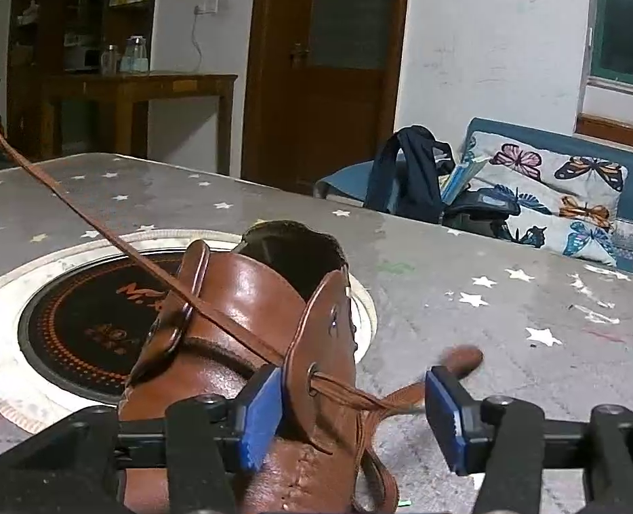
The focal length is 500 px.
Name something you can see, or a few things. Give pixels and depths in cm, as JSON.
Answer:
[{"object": "brown shoe", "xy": [253, 322], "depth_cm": 17.4}, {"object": "brown door", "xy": [341, 17], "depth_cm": 238.1}]

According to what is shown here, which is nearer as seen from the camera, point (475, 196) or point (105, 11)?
point (475, 196)

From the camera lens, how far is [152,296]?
382 mm

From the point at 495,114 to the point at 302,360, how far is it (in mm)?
1993

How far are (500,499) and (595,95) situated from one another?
2.529 m

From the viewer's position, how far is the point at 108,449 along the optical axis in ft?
0.238

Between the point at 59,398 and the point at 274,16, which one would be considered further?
the point at 274,16

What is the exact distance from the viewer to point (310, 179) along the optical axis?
269.1cm

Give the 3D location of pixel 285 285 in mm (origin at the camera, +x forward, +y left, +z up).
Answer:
(191, 12, -11)

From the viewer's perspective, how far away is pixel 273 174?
272.1 centimetres

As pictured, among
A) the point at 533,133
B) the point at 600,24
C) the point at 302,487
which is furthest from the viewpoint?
the point at 600,24

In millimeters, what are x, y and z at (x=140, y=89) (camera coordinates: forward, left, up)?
(2030, 778, 726)

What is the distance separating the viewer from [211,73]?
102.05 inches

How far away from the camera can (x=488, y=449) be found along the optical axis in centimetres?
8.5

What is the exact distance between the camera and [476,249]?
1.721ft

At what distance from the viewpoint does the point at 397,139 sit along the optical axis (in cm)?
137.7

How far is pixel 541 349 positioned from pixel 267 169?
8.059 feet

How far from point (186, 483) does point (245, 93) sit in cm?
260.9
